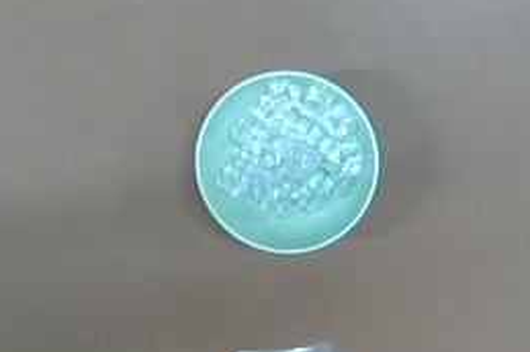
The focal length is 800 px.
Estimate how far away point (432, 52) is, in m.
0.613
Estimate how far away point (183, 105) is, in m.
0.626
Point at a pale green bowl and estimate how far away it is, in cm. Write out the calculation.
Pixel: (295, 234)
Edge pixels: (195, 161), (377, 161)
Size in the image = 377 - 195 = 182 px
True size ~ 13.5 cm
Depth = focal length * true size / size in the image = 800 * 13.5 / 182 = 59.3 cm
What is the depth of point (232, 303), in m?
0.642
